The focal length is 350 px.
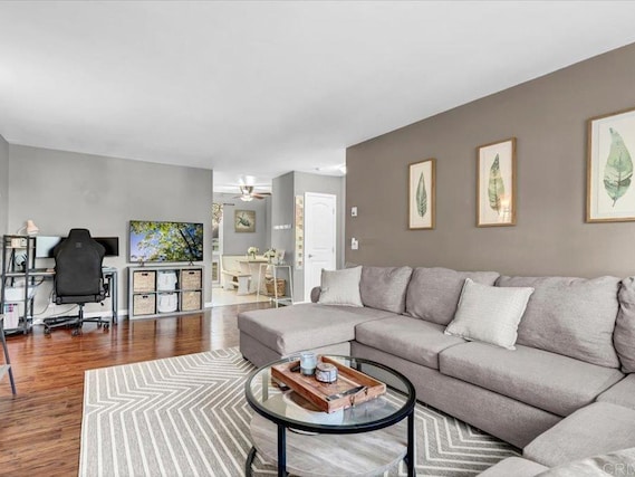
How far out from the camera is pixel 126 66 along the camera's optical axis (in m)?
2.52

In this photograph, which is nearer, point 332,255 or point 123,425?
point 123,425

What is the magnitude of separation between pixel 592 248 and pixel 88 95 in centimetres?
411

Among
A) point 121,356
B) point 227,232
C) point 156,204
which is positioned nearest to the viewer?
point 121,356

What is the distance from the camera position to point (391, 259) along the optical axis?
4.09 metres

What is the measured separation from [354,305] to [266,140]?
2288mm

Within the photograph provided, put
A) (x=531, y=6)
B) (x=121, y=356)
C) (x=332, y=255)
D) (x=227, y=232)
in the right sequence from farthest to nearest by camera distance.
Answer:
(x=227, y=232) → (x=332, y=255) → (x=121, y=356) → (x=531, y=6)

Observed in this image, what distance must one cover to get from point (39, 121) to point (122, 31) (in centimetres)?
233

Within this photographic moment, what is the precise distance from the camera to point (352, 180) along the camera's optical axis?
4662 millimetres

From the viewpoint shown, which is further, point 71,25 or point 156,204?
point 156,204

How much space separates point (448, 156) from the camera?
347 cm

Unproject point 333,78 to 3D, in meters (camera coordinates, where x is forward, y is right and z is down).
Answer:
(2.76, 0.12, -1.24)

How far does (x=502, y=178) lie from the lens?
3.01 m

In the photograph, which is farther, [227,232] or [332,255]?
[227,232]

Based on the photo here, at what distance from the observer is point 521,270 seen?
2894 millimetres

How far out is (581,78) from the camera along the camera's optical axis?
257 cm

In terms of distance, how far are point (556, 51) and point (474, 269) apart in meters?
1.73

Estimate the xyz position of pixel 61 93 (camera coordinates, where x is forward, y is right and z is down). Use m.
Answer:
(2.94, -2.19, -1.24)

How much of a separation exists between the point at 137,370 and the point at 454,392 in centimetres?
258

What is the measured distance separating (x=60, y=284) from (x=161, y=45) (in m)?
3.34

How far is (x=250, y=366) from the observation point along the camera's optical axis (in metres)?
3.17

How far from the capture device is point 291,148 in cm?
474

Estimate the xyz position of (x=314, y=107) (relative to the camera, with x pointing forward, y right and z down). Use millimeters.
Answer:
(3353, -36, -1235)
